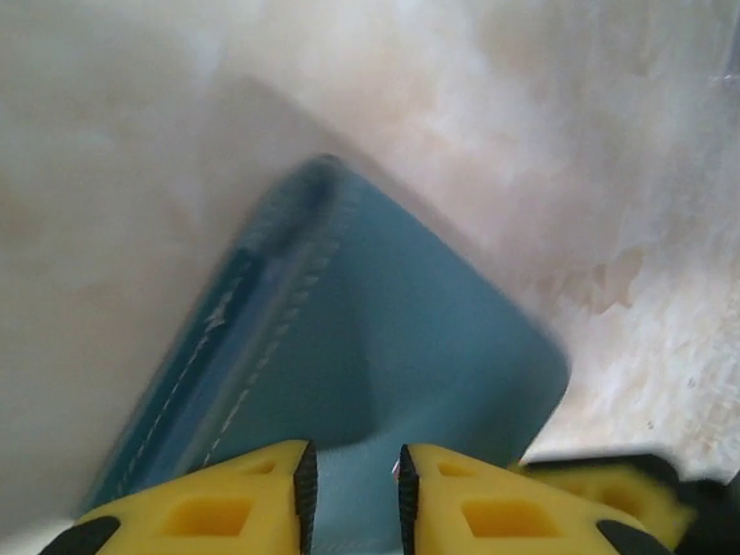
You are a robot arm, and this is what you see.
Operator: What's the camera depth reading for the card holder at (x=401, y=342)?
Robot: approx. 10.0 centimeters
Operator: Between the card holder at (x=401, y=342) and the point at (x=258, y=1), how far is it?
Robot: approx. 6.5 centimeters
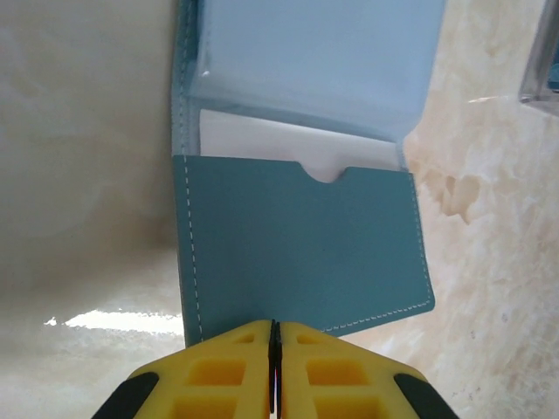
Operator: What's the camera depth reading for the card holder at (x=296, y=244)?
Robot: approx. 10.5 centimeters
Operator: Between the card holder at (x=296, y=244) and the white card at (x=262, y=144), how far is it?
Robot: approx. 3.4 centimeters
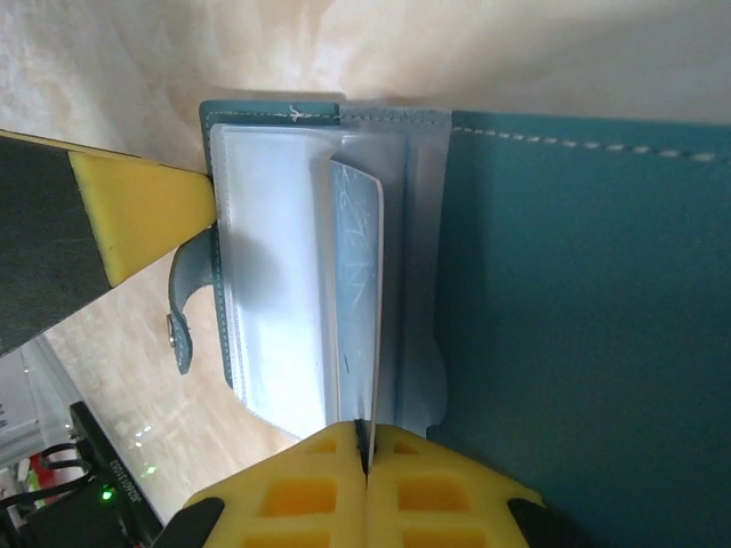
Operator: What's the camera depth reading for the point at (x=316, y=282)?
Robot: approx. 12.1 centimeters
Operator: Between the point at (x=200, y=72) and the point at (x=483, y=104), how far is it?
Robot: approx. 9.9 centimeters
